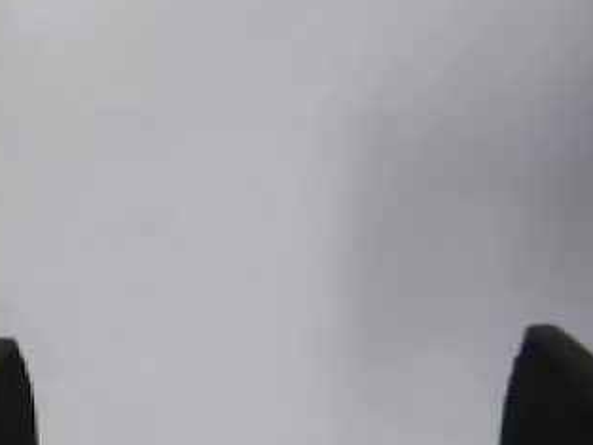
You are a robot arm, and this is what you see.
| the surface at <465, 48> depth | 28.5 centimetres. |
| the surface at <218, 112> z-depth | 29.4 centimetres. |
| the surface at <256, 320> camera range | 31.4 centimetres. |
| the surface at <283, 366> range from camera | 31.8 centimetres. |
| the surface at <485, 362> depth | 31.5 centimetres. |
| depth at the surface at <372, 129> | 29.4 centimetres. |
